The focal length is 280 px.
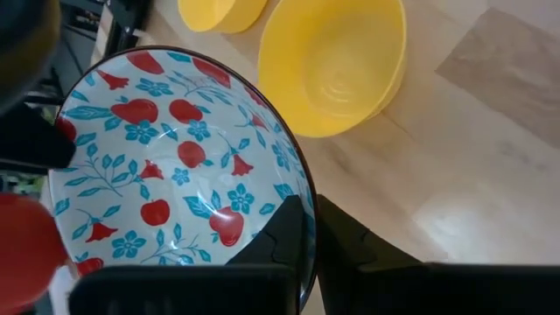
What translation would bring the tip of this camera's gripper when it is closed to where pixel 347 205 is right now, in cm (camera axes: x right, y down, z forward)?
(4.5, 1.9, 12.8)

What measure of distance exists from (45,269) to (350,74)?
11.79 inches

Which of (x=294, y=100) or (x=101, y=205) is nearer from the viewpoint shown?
(x=101, y=205)

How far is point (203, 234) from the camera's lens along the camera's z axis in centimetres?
15.0

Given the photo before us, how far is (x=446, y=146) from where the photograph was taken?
0.19 meters

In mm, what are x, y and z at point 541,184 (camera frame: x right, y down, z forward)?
(147, 14, 159)

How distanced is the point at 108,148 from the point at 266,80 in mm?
138

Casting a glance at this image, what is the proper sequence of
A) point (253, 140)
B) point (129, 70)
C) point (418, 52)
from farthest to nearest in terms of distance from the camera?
1. point (418, 52)
2. point (253, 140)
3. point (129, 70)

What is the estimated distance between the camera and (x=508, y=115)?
16.8cm

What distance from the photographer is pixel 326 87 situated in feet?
0.80

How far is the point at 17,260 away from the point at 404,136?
1.002ft

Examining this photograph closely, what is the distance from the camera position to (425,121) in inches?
7.76

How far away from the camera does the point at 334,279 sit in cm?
7.3

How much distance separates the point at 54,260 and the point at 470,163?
0.34m

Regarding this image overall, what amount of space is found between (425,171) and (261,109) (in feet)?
0.49

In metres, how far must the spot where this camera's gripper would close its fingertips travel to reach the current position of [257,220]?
0.04

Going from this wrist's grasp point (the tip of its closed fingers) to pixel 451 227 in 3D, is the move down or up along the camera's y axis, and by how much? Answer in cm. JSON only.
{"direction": "down", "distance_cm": 2.6}

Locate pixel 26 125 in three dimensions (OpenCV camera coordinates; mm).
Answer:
(-96, -13, 105)

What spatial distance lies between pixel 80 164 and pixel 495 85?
0.760ft

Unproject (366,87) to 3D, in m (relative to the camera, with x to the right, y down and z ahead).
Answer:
(0.066, -0.056, 0.221)

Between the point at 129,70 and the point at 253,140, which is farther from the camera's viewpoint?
the point at 253,140

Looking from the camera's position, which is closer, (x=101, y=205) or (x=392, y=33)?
(x=101, y=205)

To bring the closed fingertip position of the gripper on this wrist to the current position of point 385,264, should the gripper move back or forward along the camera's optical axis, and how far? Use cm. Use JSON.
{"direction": "back", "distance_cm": 5.2}

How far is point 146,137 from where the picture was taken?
0.452 feet

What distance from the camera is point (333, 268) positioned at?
7.3 centimetres

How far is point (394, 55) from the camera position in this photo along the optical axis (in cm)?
20.5

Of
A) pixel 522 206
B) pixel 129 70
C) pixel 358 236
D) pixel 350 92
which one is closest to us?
pixel 358 236
